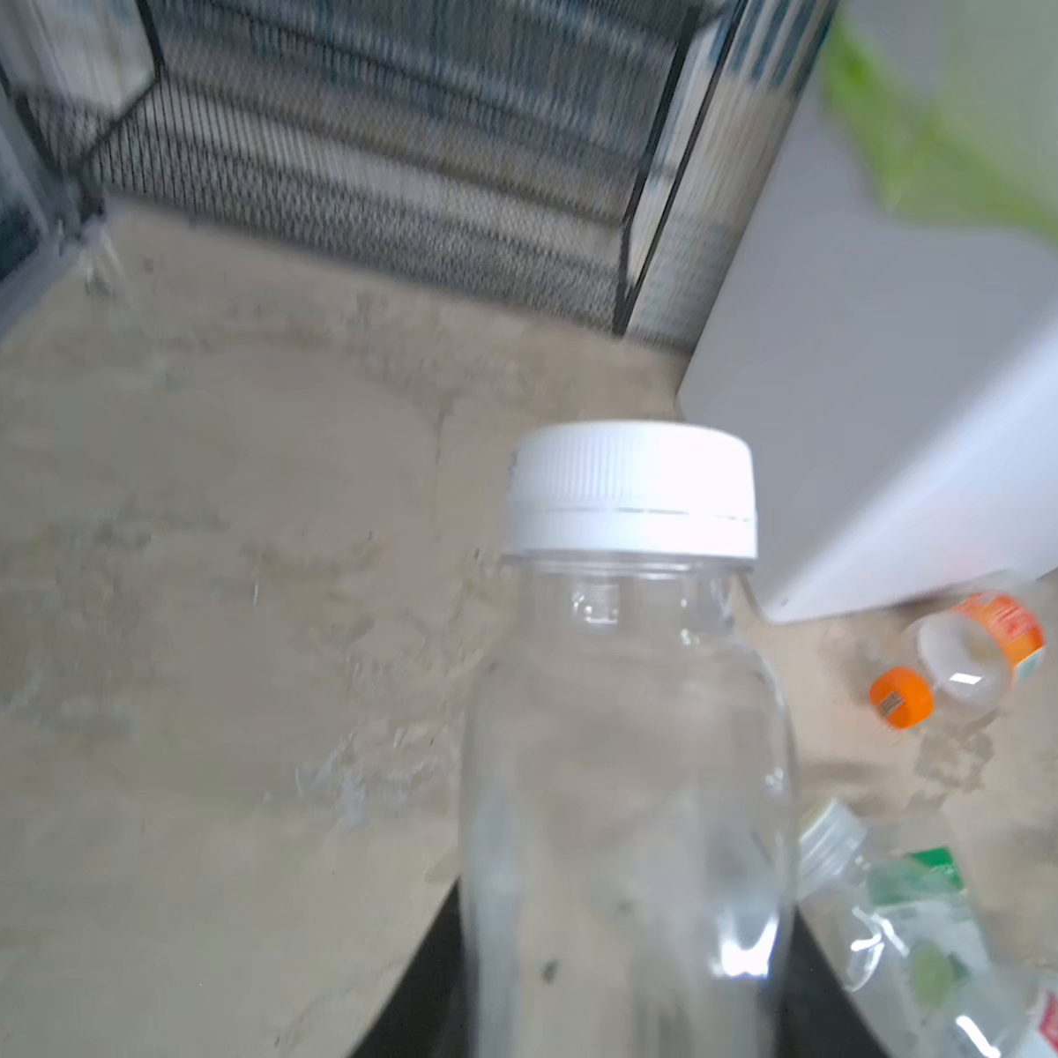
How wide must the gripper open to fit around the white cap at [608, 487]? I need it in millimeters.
15 millimeters
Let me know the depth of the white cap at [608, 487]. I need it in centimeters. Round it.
7 centimeters
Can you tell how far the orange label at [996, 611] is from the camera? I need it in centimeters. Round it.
37 centimeters
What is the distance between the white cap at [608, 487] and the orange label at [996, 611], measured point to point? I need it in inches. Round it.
15 inches
